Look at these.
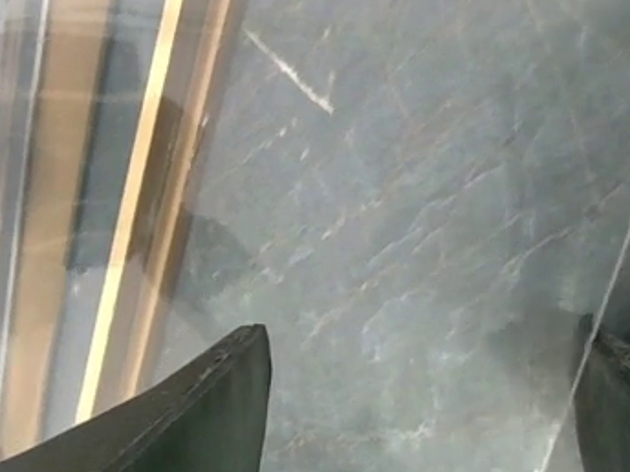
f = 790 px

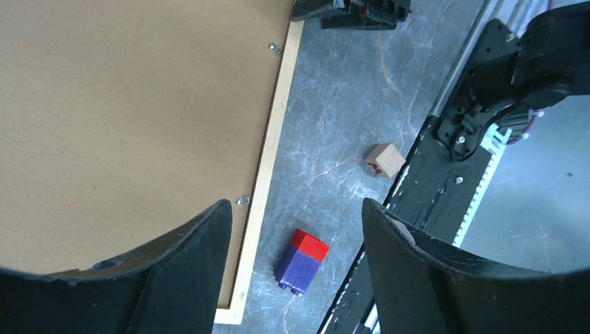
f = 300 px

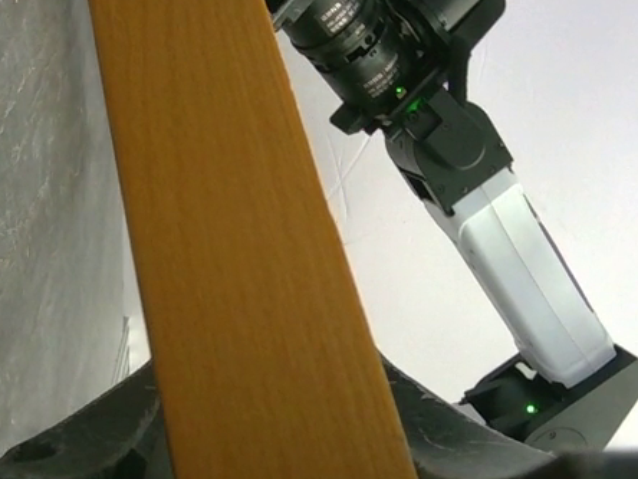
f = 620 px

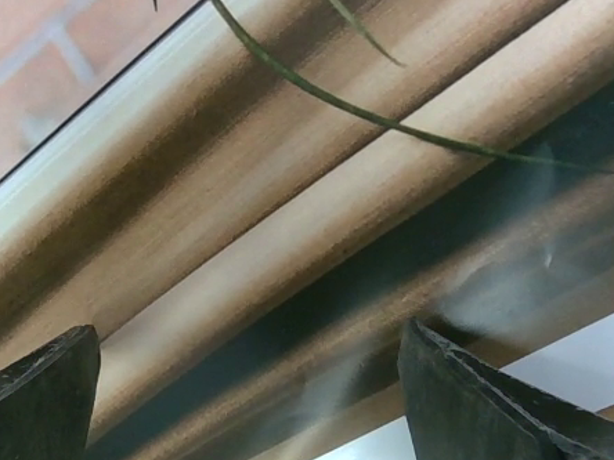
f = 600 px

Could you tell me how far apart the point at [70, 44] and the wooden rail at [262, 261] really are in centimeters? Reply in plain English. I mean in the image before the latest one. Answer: About 33.7 centimeters, straight-line.
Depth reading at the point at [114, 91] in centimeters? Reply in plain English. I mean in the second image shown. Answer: It's 29.4 centimeters away.
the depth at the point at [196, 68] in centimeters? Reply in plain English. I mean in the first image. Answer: Around 28.7 centimeters.
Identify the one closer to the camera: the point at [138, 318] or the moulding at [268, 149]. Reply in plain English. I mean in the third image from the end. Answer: Should be the point at [138, 318].
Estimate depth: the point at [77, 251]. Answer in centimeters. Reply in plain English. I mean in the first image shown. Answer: About 42.3 centimeters.
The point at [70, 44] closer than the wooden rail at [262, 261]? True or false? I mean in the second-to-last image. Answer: false
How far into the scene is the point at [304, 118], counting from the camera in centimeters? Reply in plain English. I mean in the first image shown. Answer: Estimated at 24.1 centimeters.
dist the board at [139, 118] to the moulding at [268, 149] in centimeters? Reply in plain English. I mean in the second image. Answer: ~13.3 centimeters
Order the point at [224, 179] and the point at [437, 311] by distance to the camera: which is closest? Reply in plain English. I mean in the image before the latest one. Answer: That would be the point at [224, 179].
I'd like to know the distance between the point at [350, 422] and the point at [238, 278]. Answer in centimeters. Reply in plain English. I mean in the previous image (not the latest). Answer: I get 1.9 centimeters.
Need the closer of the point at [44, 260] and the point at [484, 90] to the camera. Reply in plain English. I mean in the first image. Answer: The point at [484, 90], it seems.
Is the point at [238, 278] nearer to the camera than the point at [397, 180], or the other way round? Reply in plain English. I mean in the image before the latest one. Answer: The point at [238, 278] is closer.
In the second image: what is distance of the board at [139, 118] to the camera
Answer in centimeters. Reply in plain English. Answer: Maybe 30.0 centimeters.
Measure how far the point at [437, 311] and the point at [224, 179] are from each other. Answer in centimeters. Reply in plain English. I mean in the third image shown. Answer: Looks like 74.3 centimeters.
